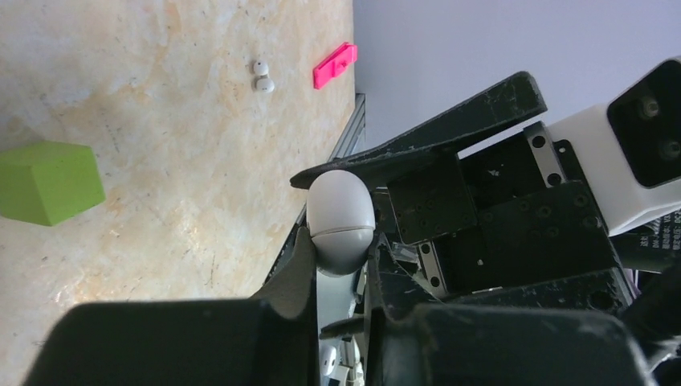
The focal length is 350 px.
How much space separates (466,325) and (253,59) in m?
0.309

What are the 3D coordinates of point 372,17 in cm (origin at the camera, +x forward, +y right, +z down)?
(62.7, 4.7, -31.9)

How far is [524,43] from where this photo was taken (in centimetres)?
59.5

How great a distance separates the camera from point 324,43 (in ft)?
1.541

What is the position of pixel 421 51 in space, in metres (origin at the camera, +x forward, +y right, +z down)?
(0.650, 0.141, -0.266)

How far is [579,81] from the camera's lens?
612 millimetres

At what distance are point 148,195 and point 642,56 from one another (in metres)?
0.735

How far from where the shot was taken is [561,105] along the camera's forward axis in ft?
2.125

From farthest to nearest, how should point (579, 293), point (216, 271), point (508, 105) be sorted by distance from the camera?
1. point (216, 271)
2. point (508, 105)
3. point (579, 293)

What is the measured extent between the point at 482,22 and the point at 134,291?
2.074ft

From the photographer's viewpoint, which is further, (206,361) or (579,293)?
(579,293)

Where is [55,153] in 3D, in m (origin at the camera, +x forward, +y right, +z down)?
(0.135, -0.114, -0.016)

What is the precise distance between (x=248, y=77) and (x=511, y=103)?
0.719 ft

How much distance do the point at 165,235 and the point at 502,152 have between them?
0.703 feet

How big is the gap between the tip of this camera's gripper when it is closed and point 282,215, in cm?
27.8

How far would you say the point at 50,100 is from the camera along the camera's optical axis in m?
0.148

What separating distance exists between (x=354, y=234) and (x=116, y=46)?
0.519ft

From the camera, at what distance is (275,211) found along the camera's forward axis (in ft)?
1.301

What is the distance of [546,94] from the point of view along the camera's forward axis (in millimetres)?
642

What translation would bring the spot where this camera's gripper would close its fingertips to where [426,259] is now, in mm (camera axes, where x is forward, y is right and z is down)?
(56, 48, 20)

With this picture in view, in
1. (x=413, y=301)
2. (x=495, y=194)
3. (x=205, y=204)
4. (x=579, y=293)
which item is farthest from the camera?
(x=205, y=204)

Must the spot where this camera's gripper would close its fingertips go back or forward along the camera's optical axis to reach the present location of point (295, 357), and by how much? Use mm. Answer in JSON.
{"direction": "back", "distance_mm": 81}

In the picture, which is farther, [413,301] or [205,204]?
[205,204]

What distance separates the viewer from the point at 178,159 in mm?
231

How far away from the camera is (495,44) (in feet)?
1.996

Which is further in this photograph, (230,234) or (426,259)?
(230,234)

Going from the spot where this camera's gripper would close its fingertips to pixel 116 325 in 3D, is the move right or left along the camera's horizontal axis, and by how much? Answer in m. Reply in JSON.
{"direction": "left", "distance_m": 0.022}
